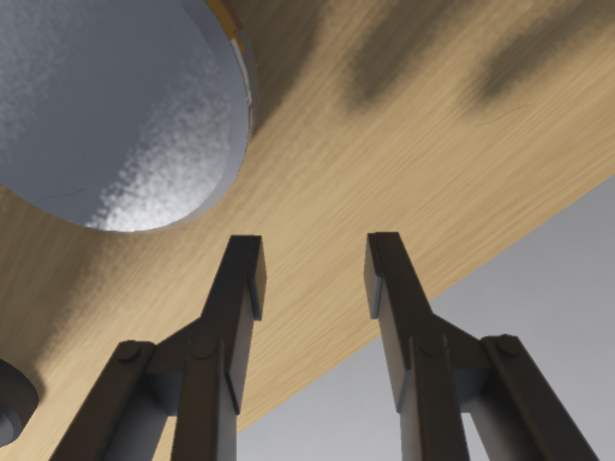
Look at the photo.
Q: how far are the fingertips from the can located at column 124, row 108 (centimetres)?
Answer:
about 6.5 centimetres
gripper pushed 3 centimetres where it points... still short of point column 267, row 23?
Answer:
yes
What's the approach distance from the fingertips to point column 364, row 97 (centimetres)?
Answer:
about 4.7 centimetres
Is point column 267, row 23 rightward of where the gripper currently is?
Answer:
no
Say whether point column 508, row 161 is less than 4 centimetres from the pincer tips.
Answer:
no
